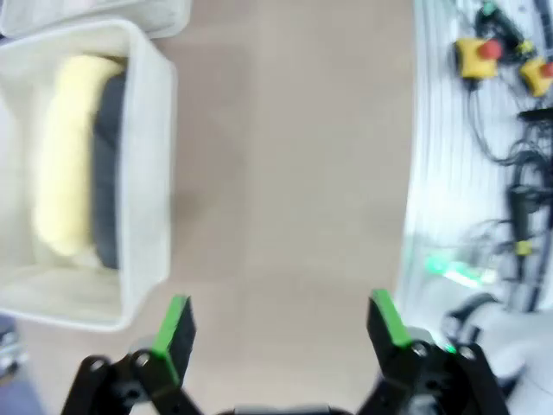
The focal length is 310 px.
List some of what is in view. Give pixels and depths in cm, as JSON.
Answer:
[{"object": "pale yellow terry towel roll", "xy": [65, 160], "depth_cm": 27.6}, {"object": "dark grey terry towel roll", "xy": [107, 173], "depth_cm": 27.3}]

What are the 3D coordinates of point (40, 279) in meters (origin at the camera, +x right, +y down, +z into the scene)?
(-0.294, 0.084, 0.306)

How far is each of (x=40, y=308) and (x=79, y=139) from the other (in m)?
0.182

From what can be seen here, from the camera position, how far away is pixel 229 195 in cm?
37.6

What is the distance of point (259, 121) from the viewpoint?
1.201 ft

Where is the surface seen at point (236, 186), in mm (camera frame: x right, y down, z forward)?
(-48, -32, 376)

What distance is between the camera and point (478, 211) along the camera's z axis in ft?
1.892

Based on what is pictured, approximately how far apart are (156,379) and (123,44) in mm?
295

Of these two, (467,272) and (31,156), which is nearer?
(31,156)

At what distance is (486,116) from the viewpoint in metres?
0.545

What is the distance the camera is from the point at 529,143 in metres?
0.560

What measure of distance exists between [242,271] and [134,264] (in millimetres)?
166

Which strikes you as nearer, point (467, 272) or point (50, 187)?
point (50, 187)

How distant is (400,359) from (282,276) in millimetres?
314

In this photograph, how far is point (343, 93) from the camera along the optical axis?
37.1 centimetres

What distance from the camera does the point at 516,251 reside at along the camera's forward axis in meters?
0.592

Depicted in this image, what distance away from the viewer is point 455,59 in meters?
0.519
